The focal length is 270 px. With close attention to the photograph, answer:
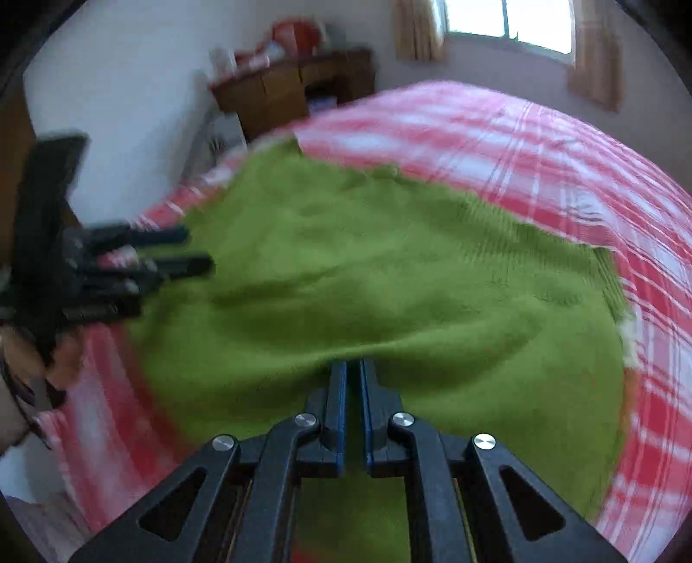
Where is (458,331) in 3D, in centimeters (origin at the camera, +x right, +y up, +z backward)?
(5.8, -1.7, -12.9)

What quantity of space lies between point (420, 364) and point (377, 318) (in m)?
0.035

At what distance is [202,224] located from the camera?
0.245m

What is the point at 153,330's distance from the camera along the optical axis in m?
0.161

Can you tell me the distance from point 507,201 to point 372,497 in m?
0.268

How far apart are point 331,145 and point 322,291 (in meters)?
0.279

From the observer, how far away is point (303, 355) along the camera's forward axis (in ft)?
0.445

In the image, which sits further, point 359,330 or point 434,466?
point 359,330

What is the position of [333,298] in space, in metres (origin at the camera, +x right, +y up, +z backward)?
(-0.008, 0.000, -0.152)

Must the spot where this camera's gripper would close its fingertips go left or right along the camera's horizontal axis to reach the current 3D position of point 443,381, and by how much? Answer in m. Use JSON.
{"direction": "right", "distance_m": 0.045}

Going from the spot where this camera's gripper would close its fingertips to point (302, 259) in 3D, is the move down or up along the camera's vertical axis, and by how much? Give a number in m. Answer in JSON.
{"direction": "up", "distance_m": 0.063}

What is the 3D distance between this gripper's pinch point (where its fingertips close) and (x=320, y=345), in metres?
0.022

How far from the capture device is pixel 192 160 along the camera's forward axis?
140.3 centimetres

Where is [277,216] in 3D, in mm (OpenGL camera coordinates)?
(-63, 74, -229)

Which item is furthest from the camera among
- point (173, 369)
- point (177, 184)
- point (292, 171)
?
point (177, 184)

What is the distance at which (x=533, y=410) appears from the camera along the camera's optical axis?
0.097 m

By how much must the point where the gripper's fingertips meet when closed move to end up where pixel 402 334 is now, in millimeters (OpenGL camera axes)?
(28, 17, -6)

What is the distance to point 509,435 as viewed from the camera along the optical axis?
0.095 m

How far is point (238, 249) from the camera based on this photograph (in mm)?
203

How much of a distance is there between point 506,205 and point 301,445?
0.259 meters

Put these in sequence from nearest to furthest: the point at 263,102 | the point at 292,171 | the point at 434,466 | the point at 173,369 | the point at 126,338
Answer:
the point at 434,466, the point at 173,369, the point at 126,338, the point at 292,171, the point at 263,102

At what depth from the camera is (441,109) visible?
46.1cm

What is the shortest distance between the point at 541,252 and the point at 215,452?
0.741 feet

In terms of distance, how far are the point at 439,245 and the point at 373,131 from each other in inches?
11.48

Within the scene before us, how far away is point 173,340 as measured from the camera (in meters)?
0.153

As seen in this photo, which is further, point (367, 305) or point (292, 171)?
point (292, 171)

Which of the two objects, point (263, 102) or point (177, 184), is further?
point (177, 184)
